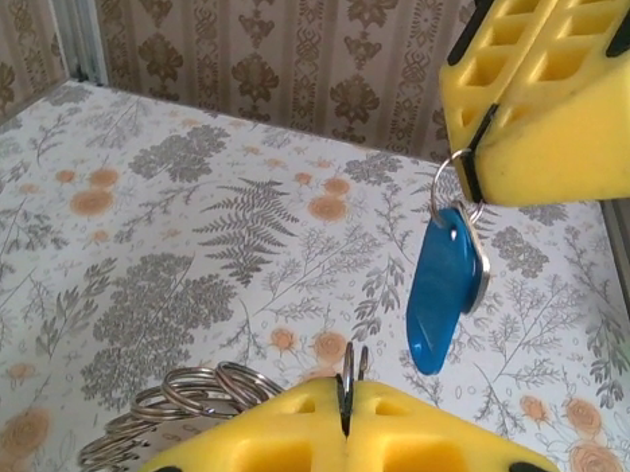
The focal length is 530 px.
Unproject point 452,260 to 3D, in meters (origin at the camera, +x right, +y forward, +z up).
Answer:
(0.033, 0.126, -0.006)

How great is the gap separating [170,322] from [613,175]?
1.243ft

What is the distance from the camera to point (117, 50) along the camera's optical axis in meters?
0.754

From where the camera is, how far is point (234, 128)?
65.8 cm

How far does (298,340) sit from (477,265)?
1.052 feet

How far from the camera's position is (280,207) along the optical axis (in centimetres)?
55.3

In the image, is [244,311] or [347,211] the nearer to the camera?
[244,311]

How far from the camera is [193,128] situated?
64.9 centimetres

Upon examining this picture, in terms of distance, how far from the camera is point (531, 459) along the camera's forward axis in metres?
0.065

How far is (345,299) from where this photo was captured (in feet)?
1.534

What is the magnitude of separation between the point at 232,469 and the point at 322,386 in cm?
2.2

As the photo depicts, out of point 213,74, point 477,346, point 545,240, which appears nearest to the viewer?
point 477,346

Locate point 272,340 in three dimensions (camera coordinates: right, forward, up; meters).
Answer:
(-0.034, 0.428, -0.084)

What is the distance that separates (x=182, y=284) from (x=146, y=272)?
0.036m

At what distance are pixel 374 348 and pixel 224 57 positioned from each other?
18.63 inches

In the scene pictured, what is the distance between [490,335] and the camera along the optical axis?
450mm

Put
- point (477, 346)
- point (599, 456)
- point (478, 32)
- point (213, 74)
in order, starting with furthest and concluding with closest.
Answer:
point (213, 74), point (477, 346), point (599, 456), point (478, 32)

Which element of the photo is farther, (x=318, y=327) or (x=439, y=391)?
(x=318, y=327)

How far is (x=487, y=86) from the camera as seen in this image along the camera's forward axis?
4.80 inches

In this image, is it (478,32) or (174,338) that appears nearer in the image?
(478,32)

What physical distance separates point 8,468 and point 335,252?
0.303m

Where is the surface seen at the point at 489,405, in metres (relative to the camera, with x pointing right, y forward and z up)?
(0.133, 0.400, -0.130)

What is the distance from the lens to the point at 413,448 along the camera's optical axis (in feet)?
0.238
